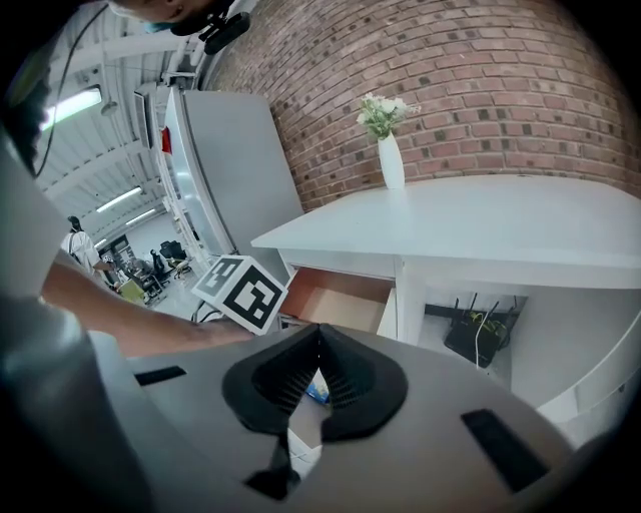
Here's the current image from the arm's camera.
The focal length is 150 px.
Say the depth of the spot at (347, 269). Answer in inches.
11.1 inches.
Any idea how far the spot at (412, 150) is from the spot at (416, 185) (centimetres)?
20.6 centimetres.
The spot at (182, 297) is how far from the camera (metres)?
2.177 metres.
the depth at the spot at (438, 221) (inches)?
6.2 inches.
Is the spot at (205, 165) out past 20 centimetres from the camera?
Yes.
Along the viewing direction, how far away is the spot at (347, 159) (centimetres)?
69.8 centimetres.
